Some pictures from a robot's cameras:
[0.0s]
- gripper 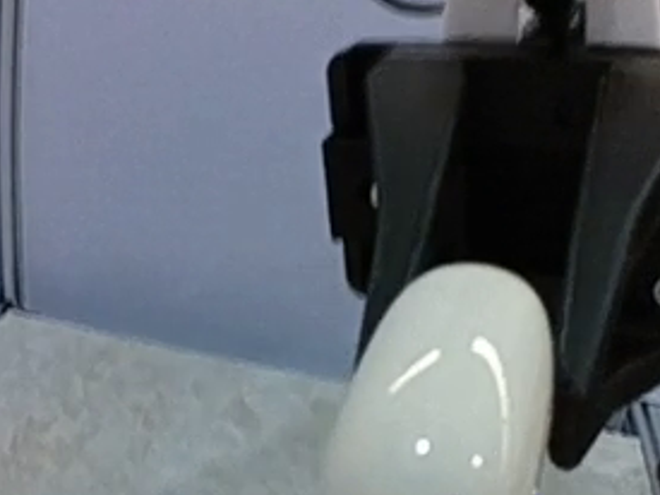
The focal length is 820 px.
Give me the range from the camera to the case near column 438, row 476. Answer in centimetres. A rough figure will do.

7

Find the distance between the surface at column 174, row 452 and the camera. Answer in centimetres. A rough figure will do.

69

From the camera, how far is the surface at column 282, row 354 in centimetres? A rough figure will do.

90

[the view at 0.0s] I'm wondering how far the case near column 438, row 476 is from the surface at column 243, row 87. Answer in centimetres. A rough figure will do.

76

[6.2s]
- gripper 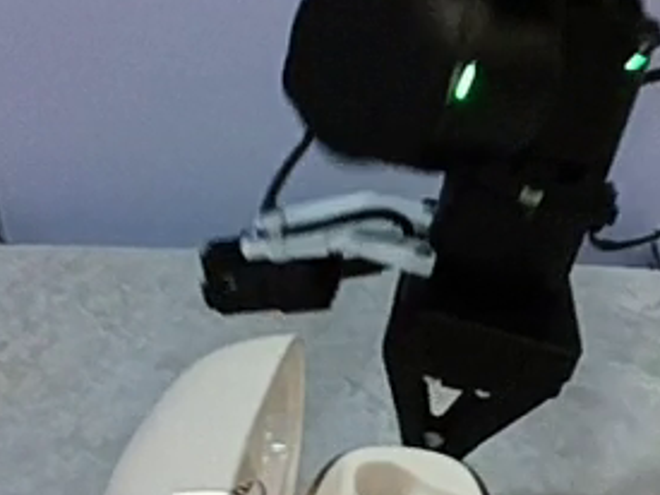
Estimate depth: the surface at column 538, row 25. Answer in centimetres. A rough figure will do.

22

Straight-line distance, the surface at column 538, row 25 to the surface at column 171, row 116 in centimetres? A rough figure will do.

62

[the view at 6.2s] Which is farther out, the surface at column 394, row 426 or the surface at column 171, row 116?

surface at column 171, row 116

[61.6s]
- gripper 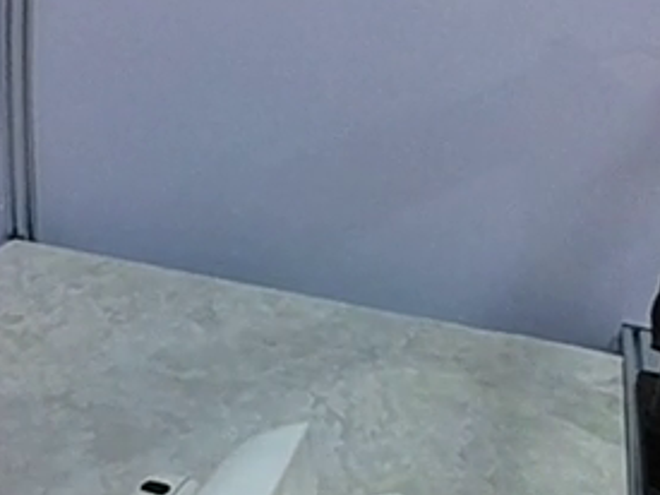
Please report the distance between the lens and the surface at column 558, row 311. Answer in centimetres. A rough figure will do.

84

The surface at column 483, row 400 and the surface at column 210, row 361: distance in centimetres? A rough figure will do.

24

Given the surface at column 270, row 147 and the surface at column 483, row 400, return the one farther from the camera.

surface at column 270, row 147

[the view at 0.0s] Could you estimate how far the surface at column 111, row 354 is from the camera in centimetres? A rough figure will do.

82

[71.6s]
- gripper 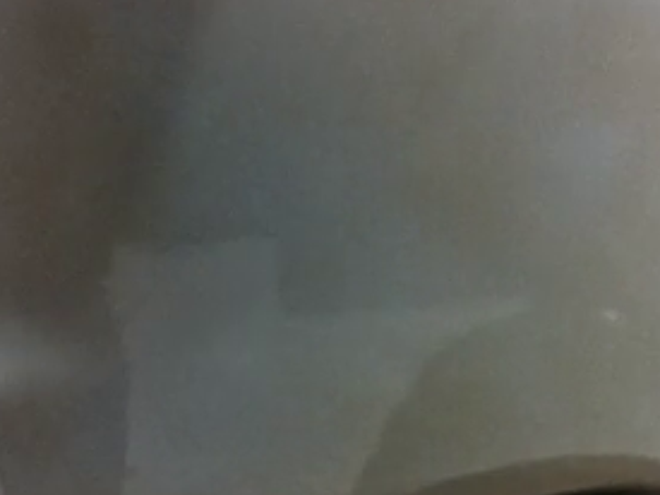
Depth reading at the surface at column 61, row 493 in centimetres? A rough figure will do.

6

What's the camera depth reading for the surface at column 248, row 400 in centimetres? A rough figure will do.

6

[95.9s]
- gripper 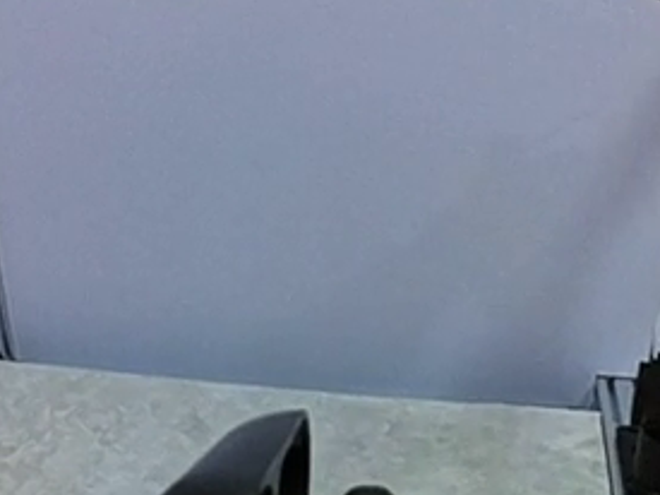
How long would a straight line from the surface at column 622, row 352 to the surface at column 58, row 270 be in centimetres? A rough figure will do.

66

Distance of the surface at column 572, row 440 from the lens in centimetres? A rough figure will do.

73

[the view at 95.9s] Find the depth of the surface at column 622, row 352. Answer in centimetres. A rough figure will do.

83

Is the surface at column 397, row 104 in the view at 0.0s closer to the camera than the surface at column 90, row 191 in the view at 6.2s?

Yes

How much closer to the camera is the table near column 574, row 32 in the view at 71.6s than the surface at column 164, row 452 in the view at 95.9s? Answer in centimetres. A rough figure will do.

69

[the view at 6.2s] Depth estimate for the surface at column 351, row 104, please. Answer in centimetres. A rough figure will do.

22

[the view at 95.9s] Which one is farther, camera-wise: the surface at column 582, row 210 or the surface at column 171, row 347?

surface at column 171, row 347

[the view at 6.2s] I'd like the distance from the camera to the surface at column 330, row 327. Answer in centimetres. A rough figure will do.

65

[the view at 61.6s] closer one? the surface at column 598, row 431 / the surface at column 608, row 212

surface at column 598, row 431

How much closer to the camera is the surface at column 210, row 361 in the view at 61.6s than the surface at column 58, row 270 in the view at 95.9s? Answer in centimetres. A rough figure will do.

25

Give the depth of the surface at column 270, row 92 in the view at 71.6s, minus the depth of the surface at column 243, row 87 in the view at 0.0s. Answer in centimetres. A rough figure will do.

-76

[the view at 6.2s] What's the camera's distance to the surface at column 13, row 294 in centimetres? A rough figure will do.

74

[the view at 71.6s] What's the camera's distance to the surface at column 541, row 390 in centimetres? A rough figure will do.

6

